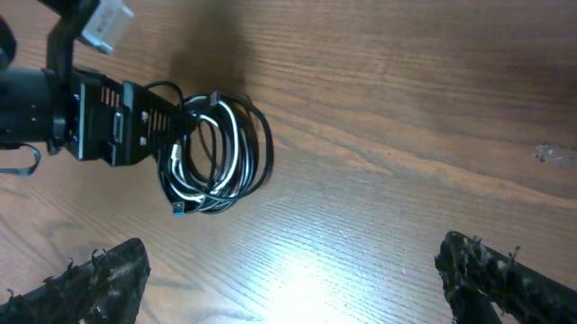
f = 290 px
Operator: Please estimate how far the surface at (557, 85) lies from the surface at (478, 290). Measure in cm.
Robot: Approximately 23.5 centimetres
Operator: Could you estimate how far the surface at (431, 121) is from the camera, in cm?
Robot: Approximately 25.7 centimetres
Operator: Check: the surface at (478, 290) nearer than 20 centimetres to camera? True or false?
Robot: True
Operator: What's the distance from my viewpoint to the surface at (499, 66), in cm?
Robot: Approximately 24.1 centimetres
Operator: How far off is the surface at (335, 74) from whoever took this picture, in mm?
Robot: Approximately 294 millimetres
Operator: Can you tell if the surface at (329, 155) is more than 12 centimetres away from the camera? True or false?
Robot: True
